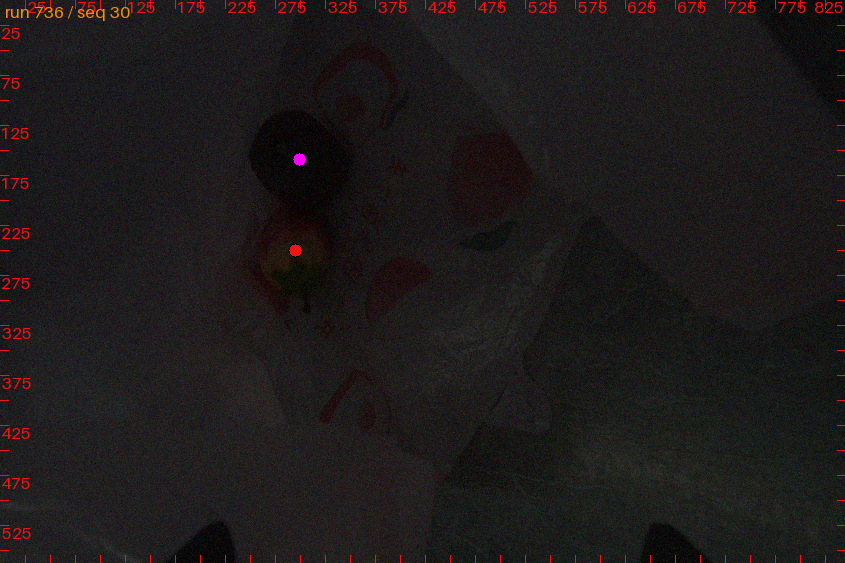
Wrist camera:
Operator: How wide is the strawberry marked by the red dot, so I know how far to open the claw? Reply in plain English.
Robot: 4.7 cm wide.
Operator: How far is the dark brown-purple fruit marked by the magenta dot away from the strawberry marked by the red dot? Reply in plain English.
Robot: Straight line: 5.5 cm.
